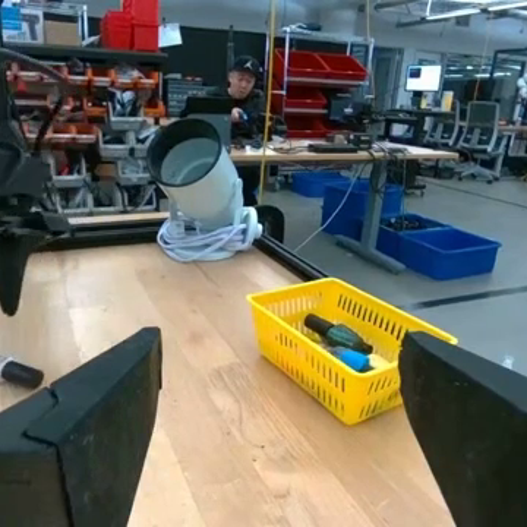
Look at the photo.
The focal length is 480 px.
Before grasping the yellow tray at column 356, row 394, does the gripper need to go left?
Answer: no
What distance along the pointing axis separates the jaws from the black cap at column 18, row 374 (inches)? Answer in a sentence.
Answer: I'd say 9.4 inches.
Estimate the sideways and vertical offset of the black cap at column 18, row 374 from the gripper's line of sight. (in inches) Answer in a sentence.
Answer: I'd say 7.3 inches to the left and 6.5 inches down.
